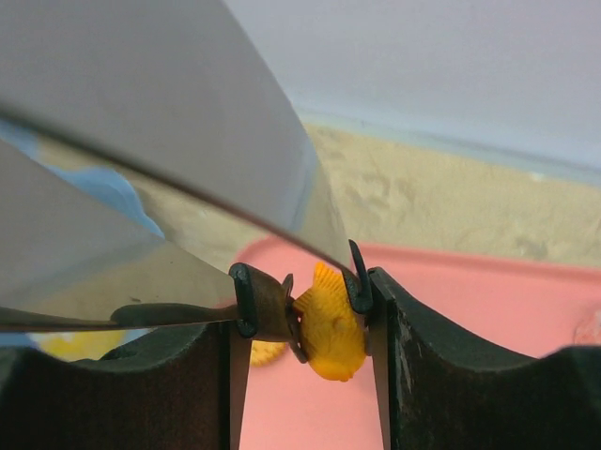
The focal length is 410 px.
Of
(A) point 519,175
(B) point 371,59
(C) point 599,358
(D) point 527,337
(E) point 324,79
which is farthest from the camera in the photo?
(E) point 324,79

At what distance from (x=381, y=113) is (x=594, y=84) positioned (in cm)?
16.6

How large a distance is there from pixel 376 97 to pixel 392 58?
0.148 ft

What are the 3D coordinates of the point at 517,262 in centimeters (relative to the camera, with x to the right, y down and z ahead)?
(14.9, 2.6, 27.3)

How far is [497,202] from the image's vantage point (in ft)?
1.012

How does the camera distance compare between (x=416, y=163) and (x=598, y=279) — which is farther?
(x=416, y=163)

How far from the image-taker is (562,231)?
0.288 metres

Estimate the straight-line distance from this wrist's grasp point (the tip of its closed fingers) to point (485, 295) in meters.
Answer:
0.174

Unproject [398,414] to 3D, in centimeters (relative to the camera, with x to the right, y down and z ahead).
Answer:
(2.3, 4.4, 9.2)

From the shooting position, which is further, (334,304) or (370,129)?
(370,129)

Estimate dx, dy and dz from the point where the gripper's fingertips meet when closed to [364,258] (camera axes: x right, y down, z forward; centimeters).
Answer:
(4.3, 0.7, 14.8)

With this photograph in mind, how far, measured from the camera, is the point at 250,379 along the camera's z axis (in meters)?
0.264

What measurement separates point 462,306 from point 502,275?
1.48 inches

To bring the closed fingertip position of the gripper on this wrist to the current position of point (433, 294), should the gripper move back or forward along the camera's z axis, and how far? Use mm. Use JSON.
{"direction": "forward", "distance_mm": 127}

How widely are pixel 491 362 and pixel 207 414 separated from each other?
0.054 m

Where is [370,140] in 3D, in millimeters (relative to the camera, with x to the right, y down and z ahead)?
(62, -75, 360)

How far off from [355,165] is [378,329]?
0.245m

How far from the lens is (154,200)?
1.165 ft

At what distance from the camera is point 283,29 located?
359mm

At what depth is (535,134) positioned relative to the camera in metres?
0.332

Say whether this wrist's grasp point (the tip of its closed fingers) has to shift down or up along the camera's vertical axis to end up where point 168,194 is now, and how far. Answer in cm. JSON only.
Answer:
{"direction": "up", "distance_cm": 4.4}

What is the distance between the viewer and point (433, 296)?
0.905ft

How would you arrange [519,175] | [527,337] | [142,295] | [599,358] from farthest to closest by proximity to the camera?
[519,175]
[527,337]
[142,295]
[599,358]

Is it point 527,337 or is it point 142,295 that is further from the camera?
point 527,337

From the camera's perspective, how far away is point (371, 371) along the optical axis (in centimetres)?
25.6

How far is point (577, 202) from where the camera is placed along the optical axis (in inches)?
11.76

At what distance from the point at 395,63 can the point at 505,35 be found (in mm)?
86
